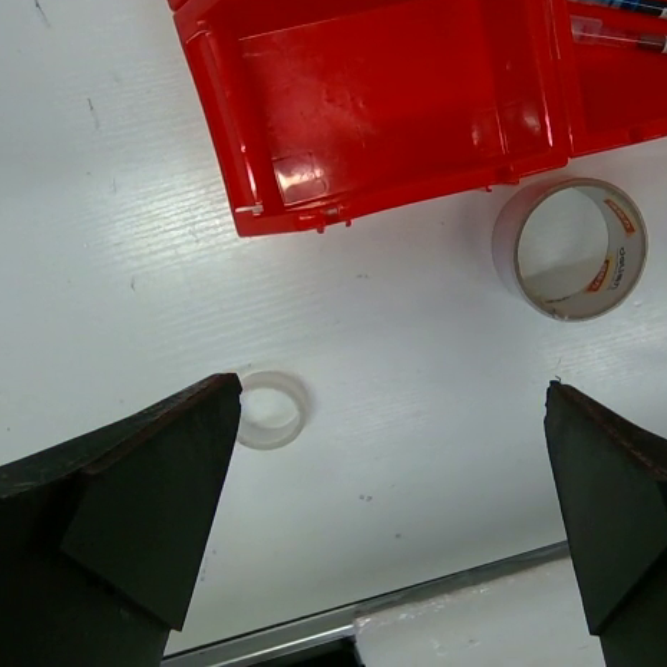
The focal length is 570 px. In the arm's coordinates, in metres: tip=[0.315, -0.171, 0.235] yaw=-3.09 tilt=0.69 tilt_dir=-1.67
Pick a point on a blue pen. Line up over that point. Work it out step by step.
Blue pen: at (664, 7)
Going straight down, the gripper lands at: (361, 283)
Offset right in the image ≈ 0.182 m
Offset up in the image ≈ 0.167 m
Image right, in the arm's axes = (cos(yaw), sin(yaw)) = (cos(-3.09), sin(-3.09)) = (-0.999, -0.052)
Image up, in the arm's axes = (-sin(yaw), cos(yaw)) = (0.052, -0.999)
Move = offset right × image right + offset up × image up = 0.182 × (-0.999, -0.052) + 0.167 × (0.052, -0.999) = (-0.173, -0.176) m
New position = tip + move = (0.315, -0.171) + (-0.173, -0.176) = (0.142, -0.347) m
Distance to move = √((-0.173)² + (-0.176)²) = 0.247 m
Already lined up (within 0.02 m)? 0.247 ≥ 0.02, so no
